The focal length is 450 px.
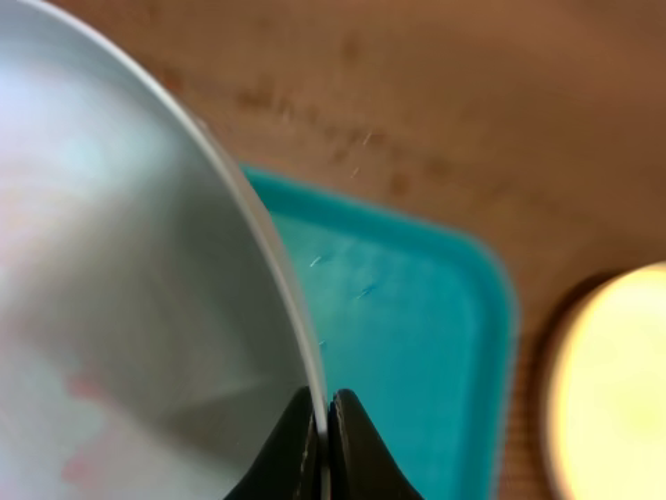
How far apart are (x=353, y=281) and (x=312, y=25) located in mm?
157

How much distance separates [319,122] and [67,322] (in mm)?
189

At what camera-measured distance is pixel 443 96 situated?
298 millimetres

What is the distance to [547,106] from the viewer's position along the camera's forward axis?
1.071 ft

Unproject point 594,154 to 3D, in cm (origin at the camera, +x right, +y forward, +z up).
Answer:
(19.4, 33.6, 7.1)

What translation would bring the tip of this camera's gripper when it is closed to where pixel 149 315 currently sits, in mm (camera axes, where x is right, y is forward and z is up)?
(-43, 15, 18)

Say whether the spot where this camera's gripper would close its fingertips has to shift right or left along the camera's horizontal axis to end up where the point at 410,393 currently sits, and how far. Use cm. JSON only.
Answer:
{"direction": "right", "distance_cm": 4.6}

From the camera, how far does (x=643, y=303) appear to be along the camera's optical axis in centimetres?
31.2

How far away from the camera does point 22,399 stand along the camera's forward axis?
12.2cm

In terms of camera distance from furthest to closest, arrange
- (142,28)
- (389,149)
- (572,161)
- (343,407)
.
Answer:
(572,161)
(389,149)
(142,28)
(343,407)

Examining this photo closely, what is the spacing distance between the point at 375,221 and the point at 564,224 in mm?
152

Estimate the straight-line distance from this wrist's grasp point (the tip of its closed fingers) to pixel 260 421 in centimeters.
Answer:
1.9

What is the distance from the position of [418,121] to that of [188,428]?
23.6 centimetres

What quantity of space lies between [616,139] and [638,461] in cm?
23.0

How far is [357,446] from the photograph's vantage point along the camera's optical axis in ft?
0.22

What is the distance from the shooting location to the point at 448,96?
11.79 inches

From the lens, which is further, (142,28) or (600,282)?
(600,282)

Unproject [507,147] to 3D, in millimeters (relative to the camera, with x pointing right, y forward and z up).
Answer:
(119, 310, 70)

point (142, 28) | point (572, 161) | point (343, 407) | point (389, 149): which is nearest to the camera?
point (343, 407)

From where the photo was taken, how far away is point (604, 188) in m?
0.34

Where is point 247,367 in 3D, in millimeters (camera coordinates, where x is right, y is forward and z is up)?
(-20, 106, -28)

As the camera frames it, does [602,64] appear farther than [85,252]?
Yes

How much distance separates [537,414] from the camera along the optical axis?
0.29m

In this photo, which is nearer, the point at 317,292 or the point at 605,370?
the point at 317,292

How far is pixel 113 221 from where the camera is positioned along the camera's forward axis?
0.11m

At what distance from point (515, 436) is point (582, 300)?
105 millimetres

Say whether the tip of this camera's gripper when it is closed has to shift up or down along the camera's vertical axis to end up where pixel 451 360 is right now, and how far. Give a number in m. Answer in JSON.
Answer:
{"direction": "down", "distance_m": 0.031}
